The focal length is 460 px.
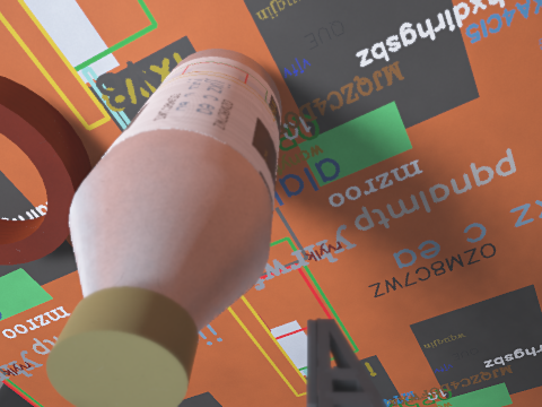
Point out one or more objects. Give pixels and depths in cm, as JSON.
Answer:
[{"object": "bottle", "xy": [169, 232], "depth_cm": 11.8}]

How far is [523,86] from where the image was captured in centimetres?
22.6

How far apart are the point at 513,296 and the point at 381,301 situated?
89mm

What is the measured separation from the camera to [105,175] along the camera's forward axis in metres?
0.130

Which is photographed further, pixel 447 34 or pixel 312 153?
pixel 312 153

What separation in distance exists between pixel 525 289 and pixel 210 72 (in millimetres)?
246

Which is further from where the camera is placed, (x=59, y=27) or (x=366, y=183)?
(x=366, y=183)

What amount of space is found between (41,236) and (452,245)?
0.238 meters

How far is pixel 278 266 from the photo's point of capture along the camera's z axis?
29.6 centimetres

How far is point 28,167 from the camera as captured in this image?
267 mm

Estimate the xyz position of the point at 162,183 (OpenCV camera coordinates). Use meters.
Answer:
(-0.028, -0.005, 0.124)

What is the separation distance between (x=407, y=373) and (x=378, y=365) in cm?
2.4

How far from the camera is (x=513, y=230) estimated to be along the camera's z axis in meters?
0.272

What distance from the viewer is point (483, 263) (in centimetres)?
28.7

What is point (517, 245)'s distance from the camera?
0.913 feet

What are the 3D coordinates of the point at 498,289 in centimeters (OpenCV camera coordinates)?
(15.1, 5.7, 29.8)

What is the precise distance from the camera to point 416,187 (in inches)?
10.24

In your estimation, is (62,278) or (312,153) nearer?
(312,153)
